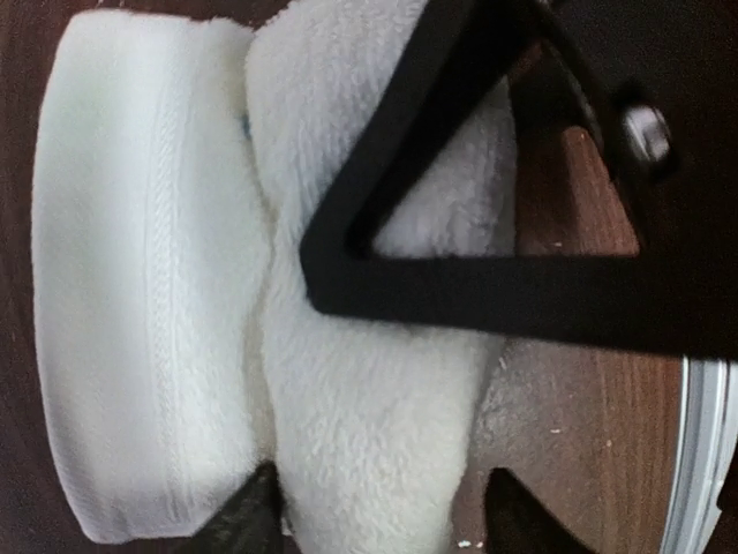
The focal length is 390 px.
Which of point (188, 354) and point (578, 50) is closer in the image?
point (578, 50)

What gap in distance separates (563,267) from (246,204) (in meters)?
0.075

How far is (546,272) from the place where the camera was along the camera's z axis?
41 mm

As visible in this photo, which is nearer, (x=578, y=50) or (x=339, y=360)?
(x=578, y=50)

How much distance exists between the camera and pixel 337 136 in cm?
7.1

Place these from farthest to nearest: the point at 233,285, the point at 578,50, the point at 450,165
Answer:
the point at 233,285
the point at 450,165
the point at 578,50

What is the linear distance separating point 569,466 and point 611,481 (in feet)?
0.111

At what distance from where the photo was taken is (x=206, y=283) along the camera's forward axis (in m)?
0.087

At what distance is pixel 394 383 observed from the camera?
0.073 metres

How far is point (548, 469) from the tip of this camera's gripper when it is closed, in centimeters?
6.9

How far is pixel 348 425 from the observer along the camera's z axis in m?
0.074

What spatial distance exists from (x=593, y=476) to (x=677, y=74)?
15.4cm

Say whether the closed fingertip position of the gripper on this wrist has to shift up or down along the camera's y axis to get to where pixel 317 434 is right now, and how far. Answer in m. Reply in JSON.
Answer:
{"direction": "up", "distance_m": 0.023}

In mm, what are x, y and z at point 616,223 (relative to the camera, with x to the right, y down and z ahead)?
(88, -24, 124)

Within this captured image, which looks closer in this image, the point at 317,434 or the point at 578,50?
the point at 578,50

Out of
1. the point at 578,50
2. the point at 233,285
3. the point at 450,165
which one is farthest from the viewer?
the point at 233,285

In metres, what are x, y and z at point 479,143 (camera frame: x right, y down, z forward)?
(0.019, -0.027, 0.067)

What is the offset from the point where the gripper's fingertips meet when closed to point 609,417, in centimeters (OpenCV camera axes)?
(9.0, -0.2, 3.6)

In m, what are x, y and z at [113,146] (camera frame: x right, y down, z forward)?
(-0.067, -0.036, 0.078)

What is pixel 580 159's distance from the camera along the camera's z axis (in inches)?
4.66

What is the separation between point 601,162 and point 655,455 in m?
0.137

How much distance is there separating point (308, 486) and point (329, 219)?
0.058m

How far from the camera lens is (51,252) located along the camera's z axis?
7.5 centimetres

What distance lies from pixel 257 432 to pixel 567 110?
104 mm

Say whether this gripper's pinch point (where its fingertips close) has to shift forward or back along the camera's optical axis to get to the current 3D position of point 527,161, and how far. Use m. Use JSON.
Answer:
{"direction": "forward", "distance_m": 0.020}

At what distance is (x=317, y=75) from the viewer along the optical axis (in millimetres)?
71

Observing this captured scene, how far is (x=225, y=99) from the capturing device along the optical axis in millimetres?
86
